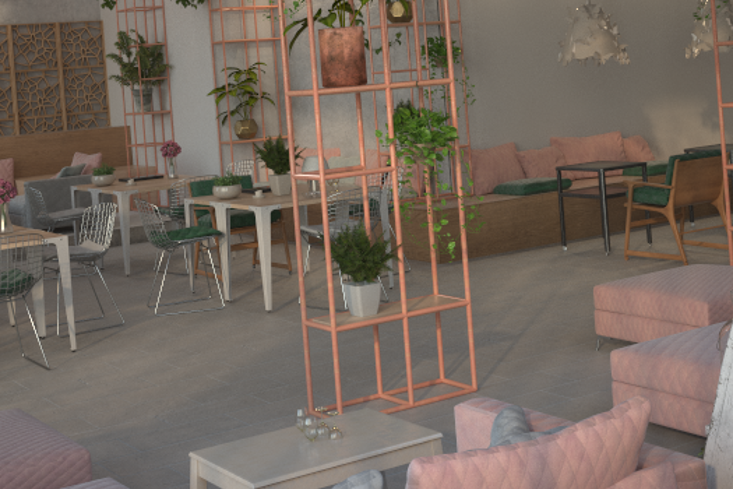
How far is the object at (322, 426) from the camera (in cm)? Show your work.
Edges: (296, 426), (338, 426)
Physical size ≈ 16.3 cm
Size in the image = 338 - 296 = 42 px
Focal length ≈ 1240 px
Depth = focal length * physical size / size in the image = 1240 * 16.3 / 42 = 481.2 cm
